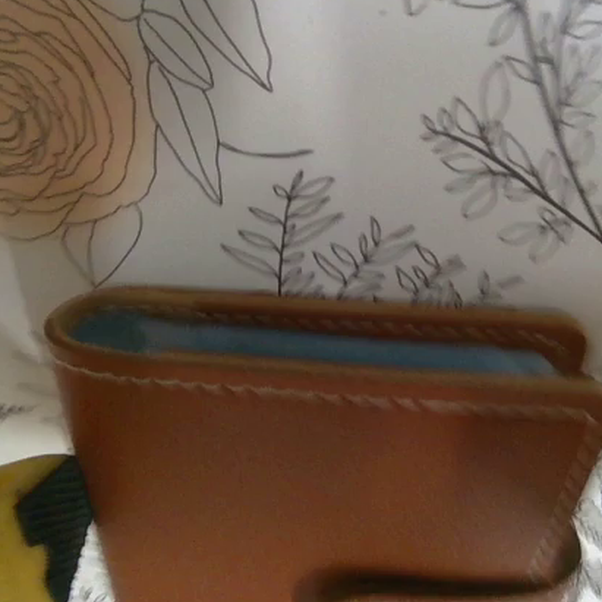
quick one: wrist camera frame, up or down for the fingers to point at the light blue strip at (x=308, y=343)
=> up
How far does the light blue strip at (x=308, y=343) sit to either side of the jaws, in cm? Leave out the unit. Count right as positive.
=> -0.6
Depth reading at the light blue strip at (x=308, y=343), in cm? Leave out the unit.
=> 8.4
